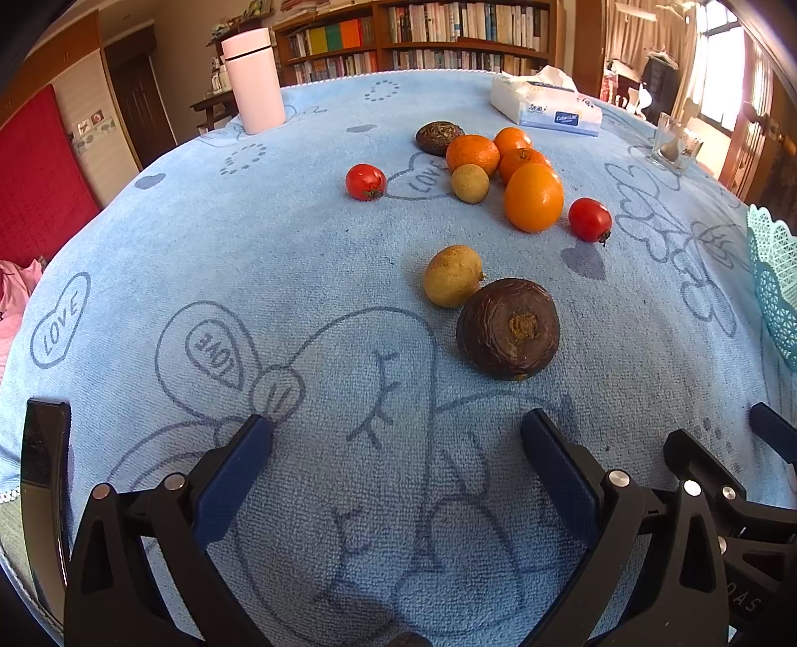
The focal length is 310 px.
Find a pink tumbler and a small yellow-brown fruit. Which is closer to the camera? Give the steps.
Pink tumbler: at (264, 97), depth ≈ 29.4 cm
Small yellow-brown fruit: at (452, 274), depth ≈ 12.3 cm
Compare the depths: 12.3 < 29.4
Closer: small yellow-brown fruit
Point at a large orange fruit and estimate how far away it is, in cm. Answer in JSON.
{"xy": [535, 194], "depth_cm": 14.6}
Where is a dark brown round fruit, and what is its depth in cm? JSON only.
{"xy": [507, 326], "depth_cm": 10.6}
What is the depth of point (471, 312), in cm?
10.9
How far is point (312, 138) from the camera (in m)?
0.263
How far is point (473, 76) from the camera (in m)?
0.347
